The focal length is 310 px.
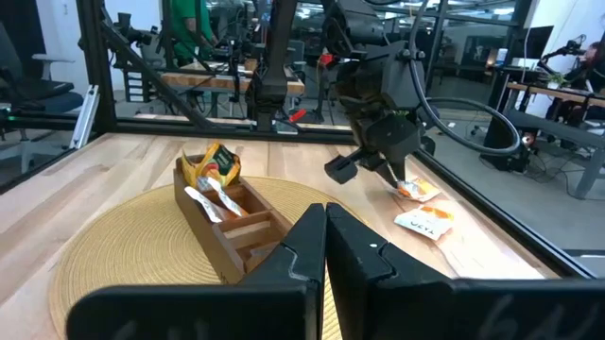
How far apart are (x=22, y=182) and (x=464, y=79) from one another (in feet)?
16.135

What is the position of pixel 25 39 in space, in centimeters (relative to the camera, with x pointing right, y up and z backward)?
(-229.8, 108.9, -254.0)

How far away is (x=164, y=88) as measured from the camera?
2.369 ft

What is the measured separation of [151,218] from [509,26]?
4894 millimetres

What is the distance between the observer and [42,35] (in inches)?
114.68

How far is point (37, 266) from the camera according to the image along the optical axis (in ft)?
0.992

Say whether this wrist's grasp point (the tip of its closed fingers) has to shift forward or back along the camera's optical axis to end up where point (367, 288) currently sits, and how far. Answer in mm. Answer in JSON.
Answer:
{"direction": "back", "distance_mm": 45}

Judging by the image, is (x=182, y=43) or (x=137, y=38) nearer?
(x=137, y=38)

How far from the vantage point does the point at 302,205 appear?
0.468 meters

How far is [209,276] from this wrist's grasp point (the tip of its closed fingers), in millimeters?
246

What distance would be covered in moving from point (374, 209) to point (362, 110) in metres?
0.156

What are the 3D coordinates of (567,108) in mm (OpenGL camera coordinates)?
(2779, 645, -3179)

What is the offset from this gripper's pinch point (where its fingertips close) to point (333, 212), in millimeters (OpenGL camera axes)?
(-1, 5, 12)

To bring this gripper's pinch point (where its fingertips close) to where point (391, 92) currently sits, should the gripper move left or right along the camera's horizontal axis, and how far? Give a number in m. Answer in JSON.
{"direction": "right", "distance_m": 0.094}

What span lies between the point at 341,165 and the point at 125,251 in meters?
0.299

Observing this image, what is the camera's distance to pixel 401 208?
0.490 m

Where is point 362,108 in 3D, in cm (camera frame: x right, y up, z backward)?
(8.3, 8.5, -42.4)

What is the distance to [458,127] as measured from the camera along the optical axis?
425.3 centimetres

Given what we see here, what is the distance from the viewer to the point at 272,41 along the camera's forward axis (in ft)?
2.064

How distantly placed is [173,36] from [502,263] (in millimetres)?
2360

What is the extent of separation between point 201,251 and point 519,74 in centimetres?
422.7

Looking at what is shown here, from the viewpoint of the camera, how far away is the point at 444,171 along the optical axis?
2.051 ft

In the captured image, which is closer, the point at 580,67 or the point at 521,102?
the point at 580,67

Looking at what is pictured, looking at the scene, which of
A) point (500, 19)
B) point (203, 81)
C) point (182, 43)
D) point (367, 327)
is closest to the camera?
point (367, 327)

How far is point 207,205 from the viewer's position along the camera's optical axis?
337 mm

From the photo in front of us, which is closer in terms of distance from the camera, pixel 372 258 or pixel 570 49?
pixel 372 258

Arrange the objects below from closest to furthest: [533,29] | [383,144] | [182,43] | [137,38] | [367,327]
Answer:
[367,327], [383,144], [137,38], [182,43], [533,29]
